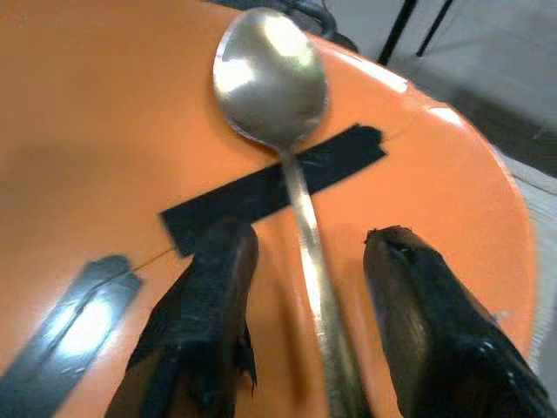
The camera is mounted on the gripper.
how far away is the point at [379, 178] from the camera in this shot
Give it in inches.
5.3

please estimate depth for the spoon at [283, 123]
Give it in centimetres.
13.6

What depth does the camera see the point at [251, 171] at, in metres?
0.129

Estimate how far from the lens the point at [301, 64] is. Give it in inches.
5.4

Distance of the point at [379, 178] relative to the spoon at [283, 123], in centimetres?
4.3

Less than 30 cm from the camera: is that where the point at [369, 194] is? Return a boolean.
true

